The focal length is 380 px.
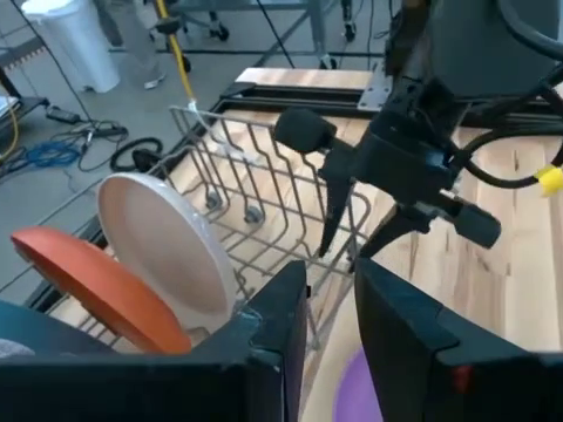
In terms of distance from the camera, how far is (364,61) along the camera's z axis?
8.100 ft

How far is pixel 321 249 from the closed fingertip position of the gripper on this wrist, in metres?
0.23

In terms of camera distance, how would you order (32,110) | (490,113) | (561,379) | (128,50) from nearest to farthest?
(561,379) → (490,113) → (32,110) → (128,50)

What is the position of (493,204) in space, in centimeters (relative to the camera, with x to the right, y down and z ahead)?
(28.5, -0.9, 49.8)

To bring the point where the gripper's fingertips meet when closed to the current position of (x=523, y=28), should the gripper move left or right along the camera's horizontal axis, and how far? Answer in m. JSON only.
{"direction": "right", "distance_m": 0.101}

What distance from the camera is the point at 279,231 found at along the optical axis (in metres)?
0.54

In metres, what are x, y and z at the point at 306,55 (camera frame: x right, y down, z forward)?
(0.178, -1.079, 2.638)

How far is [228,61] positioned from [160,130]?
2.818 feet

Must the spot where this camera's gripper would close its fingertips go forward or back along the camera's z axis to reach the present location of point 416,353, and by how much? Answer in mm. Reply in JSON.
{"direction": "back", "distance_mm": 43}

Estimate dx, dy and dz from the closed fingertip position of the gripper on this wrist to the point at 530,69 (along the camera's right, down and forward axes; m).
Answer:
(0.112, -0.092, 0.079)

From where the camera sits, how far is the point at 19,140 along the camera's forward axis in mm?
2621

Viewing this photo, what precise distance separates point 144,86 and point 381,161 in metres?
2.98

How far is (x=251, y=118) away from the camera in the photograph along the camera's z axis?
0.75 metres

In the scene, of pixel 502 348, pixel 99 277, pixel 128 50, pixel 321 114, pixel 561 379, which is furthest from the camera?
pixel 128 50

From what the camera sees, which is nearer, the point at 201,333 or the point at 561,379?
the point at 561,379

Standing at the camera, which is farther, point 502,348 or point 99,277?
point 99,277

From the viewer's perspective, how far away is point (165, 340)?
0.942 ft

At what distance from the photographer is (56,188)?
7.110ft

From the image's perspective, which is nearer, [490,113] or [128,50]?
[490,113]

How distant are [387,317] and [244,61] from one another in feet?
9.76

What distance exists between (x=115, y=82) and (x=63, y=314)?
293.8cm

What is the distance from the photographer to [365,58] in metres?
2.50

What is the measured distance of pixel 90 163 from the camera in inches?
89.66

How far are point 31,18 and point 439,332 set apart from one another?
3293 mm

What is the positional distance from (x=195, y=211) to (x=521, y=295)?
1.173 ft

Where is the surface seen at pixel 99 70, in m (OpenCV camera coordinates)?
(-1.349, -1.039, 2.866)

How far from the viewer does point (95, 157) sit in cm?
231.5
